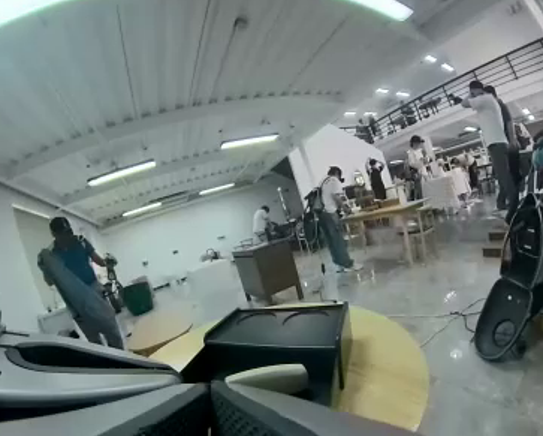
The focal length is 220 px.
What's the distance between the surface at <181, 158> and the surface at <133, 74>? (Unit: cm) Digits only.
264
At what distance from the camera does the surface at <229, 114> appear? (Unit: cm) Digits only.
383
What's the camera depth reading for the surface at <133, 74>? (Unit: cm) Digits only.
213
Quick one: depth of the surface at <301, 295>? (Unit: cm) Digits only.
283
